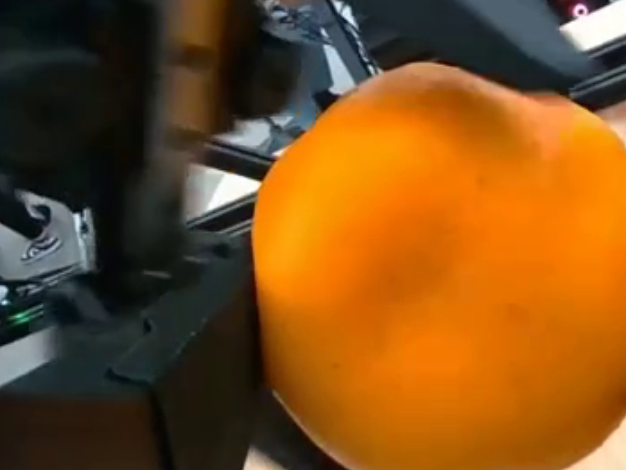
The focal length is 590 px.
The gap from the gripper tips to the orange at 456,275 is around 23 mm.
